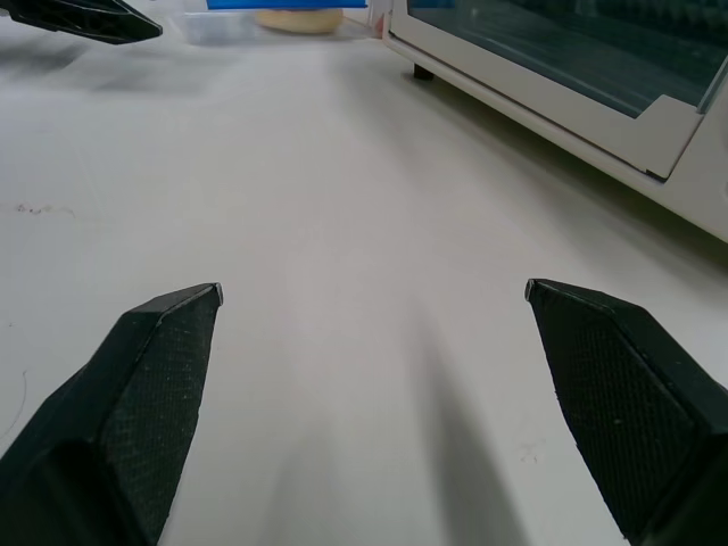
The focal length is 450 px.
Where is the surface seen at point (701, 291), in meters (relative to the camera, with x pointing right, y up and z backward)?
(0.137, -0.008, -0.177)

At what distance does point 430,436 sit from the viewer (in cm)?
12.2

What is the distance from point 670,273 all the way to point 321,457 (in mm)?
163

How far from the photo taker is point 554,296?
92 mm

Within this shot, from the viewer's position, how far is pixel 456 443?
121 mm

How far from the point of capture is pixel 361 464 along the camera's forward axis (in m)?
0.114

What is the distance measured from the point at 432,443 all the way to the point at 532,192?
15.7cm

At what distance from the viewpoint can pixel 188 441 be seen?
8.2 centimetres

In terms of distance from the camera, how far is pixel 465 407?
129 millimetres

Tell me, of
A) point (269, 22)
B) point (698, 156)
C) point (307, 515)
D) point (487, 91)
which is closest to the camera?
point (307, 515)

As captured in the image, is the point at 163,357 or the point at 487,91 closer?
the point at 163,357

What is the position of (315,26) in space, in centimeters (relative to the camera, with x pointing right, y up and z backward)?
(-4.1, 23.9, -43.4)

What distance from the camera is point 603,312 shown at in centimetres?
7.5

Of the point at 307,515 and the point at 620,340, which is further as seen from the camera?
the point at 307,515

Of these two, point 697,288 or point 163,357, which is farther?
point 697,288

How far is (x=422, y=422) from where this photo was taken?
12.5 centimetres

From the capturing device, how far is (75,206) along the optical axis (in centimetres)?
19.9

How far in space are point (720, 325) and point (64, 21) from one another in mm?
378

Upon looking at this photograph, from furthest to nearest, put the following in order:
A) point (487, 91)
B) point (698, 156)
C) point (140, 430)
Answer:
point (487, 91), point (698, 156), point (140, 430)

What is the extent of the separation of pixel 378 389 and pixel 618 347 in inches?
2.94

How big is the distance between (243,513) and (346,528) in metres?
0.024

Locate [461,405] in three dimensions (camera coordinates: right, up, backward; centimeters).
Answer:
(3.0, -3.9, -12.9)

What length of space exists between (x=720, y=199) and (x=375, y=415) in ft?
0.515
